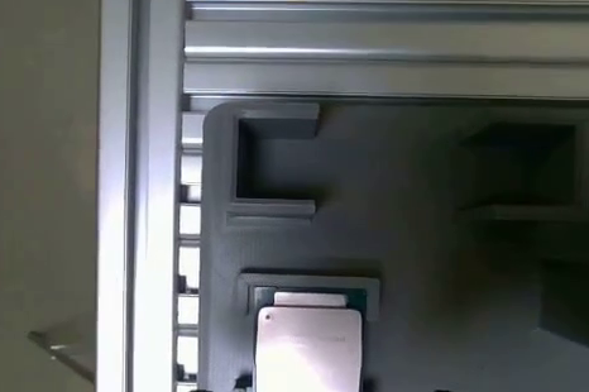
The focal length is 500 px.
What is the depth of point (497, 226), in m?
0.203
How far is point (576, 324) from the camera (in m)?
0.178
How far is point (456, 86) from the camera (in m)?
0.208
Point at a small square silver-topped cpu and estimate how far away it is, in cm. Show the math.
Position in the image: (307, 345)
Endpoints: (255, 351), (361, 355)
Size in the image = sqrt((361 - 255)^2 + (355 - 351)^2) = 106 px
Real size: about 4.1 cm
Distance from the camera = focal length * real size / size in the image = 500 * 4.1 / 106 = 19.3 cm
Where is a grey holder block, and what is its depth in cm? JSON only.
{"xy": [236, 129], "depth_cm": 17.1}
